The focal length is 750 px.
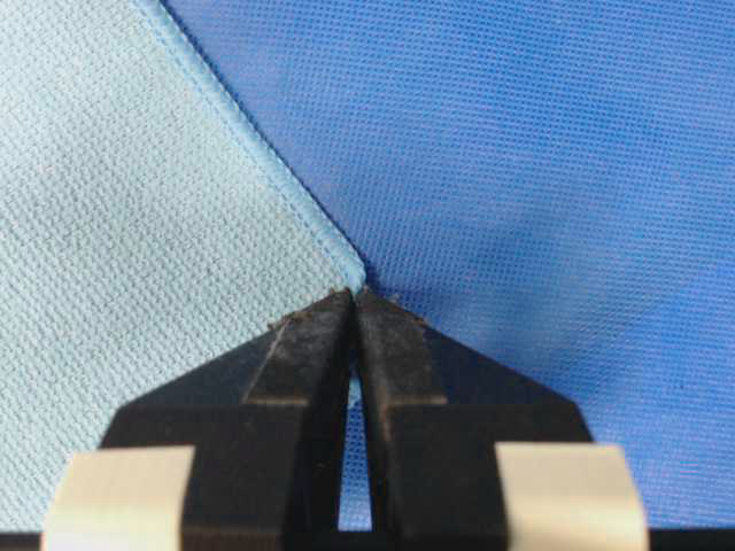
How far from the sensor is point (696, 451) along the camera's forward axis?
0.155 m

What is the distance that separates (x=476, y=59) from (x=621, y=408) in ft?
0.257

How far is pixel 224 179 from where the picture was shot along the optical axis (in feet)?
0.545

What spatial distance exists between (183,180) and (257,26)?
1.48 inches

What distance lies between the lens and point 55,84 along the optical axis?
0.487 ft

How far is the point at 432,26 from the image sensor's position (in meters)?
0.154

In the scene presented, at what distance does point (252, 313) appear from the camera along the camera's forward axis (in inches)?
6.53

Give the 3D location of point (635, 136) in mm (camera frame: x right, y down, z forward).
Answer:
(57, -31, 155)

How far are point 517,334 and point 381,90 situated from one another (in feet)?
0.189

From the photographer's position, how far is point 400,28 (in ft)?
0.503

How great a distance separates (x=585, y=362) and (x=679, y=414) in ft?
0.074

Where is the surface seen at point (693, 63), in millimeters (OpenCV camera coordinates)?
(69, -47, 156)

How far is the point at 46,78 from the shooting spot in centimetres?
14.9

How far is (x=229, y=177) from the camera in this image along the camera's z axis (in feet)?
0.546

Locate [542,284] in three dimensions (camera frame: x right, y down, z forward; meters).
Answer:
(0.037, 0.000, 0.154)

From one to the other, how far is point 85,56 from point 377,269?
7.4 centimetres

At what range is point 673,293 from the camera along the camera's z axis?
0.155 meters
